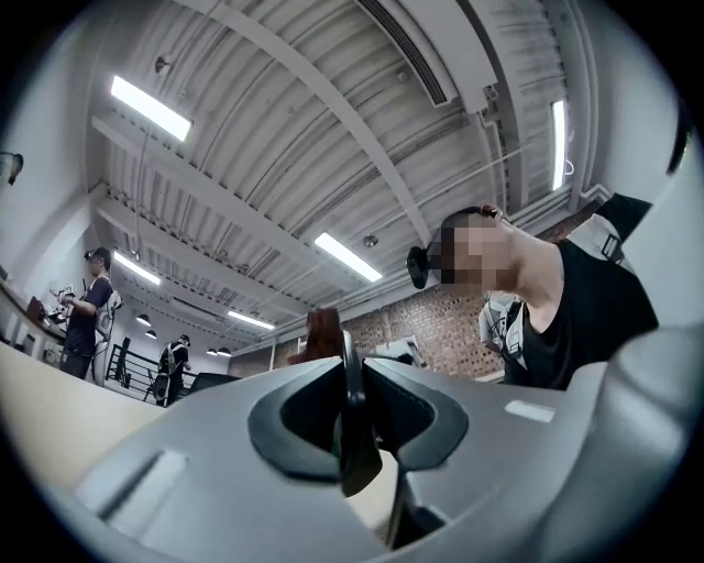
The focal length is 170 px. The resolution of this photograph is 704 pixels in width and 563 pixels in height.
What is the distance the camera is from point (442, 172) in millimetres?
1828

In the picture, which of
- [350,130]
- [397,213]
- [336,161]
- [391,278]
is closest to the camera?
[350,130]

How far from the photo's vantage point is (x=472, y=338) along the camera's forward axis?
6.871 ft

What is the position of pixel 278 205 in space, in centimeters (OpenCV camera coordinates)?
(-97.6, -102.7, 211.7)

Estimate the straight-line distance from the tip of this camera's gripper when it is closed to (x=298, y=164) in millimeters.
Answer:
2219

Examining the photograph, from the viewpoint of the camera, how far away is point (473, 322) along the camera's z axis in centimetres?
218.5

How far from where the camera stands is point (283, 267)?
314.0 centimetres

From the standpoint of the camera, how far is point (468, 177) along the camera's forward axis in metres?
1.646

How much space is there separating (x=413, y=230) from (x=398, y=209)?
49.2 centimetres

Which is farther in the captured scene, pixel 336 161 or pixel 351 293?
pixel 351 293

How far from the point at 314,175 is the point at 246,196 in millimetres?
984

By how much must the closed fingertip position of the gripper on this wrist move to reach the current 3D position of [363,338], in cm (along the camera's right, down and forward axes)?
(30.2, 119.0, 318.7)

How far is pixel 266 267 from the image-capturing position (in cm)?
310.4

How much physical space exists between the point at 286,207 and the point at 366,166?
120.9 centimetres

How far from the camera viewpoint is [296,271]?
10.649 ft

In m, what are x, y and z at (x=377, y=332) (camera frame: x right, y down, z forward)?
(0.581, 1.085, 3.168)

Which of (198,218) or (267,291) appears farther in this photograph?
(267,291)

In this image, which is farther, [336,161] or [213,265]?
[213,265]

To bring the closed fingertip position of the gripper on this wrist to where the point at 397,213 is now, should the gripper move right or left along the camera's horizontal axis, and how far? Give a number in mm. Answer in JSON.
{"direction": "right", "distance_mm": 732}

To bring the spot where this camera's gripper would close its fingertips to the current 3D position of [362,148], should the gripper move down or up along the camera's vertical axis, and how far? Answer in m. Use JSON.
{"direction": "up", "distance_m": 1.547}

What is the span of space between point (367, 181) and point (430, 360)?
279.3cm

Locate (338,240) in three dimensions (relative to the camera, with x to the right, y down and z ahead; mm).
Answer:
(-124, -456, 1957)

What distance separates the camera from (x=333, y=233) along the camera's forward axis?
2599mm

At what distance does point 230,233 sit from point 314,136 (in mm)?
1989

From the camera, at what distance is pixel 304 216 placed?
229.5cm

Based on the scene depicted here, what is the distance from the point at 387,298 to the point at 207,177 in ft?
11.991

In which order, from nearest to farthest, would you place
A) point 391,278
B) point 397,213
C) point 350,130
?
point 350,130 → point 397,213 → point 391,278
